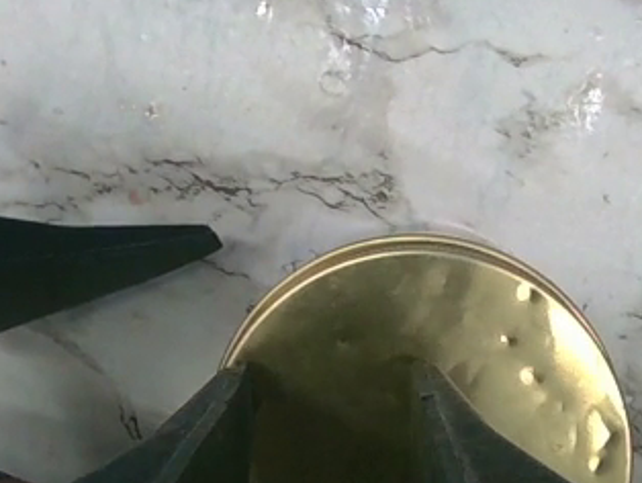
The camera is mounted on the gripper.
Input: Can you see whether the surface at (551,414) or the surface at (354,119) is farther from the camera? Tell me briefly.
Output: The surface at (354,119) is the farther one.
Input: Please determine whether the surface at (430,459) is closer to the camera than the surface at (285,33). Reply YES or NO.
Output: YES.
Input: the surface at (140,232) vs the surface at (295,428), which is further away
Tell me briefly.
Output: The surface at (140,232) lies farther out.
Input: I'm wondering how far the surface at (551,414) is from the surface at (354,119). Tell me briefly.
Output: Looks like 9.7 cm.
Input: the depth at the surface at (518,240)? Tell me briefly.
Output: I'd estimate 20.8 cm.
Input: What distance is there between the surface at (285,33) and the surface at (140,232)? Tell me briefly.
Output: My estimate is 6.6 cm.
